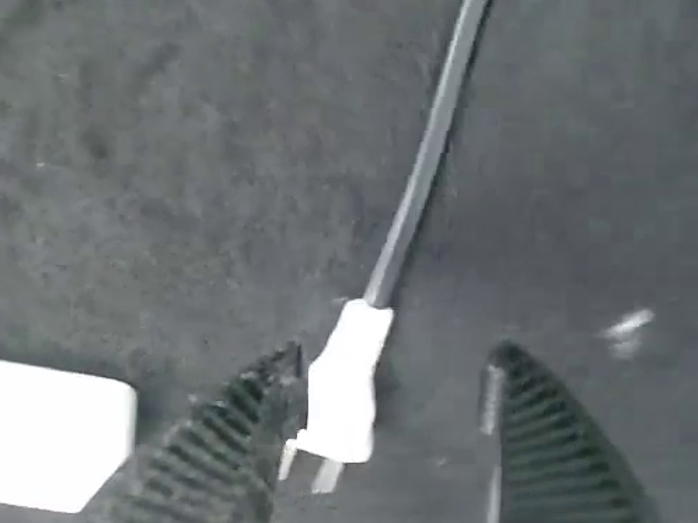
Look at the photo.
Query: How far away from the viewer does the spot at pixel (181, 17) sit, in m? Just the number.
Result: 0.132
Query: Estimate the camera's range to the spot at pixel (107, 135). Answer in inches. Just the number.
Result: 5.6
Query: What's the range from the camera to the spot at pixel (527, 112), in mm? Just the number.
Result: 136
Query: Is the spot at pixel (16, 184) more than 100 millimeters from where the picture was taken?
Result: yes
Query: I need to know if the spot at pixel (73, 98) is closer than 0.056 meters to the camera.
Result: no
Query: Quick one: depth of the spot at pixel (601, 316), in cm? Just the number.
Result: 15.1
